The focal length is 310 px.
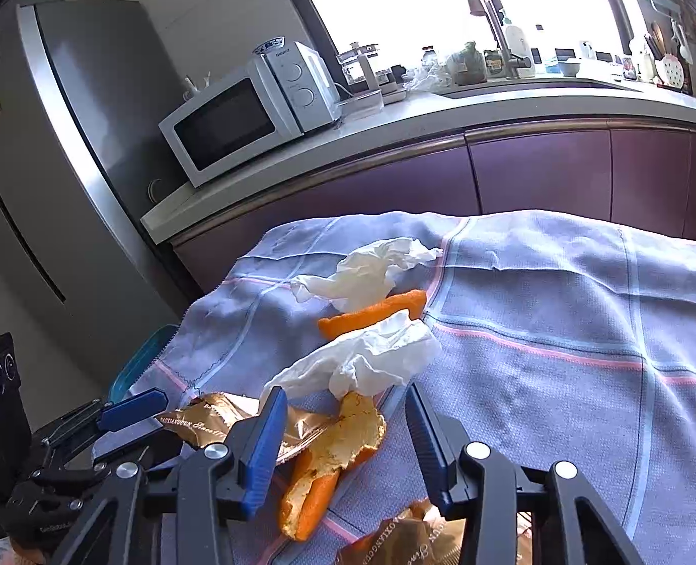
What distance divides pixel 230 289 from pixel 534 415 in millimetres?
345

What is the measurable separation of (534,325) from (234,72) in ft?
2.59

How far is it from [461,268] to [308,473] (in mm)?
191

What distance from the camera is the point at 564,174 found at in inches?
19.31

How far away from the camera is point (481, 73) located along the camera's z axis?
75.4 cm

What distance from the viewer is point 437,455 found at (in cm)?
7.3

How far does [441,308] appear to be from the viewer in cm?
22.5

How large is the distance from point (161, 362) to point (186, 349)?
42 millimetres

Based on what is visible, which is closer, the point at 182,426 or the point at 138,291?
the point at 182,426

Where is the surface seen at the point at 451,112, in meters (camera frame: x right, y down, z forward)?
(0.181, -0.305, 0.466)

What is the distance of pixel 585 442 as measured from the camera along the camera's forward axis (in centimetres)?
11.0

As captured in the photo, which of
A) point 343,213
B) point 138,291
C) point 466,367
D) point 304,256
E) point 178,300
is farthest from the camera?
point 178,300

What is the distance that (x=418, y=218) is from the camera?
0.32 metres

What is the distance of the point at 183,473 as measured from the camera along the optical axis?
0.06 metres

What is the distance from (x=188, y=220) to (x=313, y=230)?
41.7 centimetres

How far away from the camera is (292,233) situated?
416 millimetres

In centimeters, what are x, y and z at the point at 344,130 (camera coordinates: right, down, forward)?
(-0.5, -30.9, 57.4)

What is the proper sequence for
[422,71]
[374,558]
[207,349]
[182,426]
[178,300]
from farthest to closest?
1. [422,71]
2. [178,300]
3. [207,349]
4. [182,426]
5. [374,558]

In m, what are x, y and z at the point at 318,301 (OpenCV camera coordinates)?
(-0.027, 0.017, 0.281)

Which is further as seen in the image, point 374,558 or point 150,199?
point 150,199

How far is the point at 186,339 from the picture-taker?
1.082ft

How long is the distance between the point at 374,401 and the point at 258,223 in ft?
1.77

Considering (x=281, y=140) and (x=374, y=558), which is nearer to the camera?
(x=374, y=558)
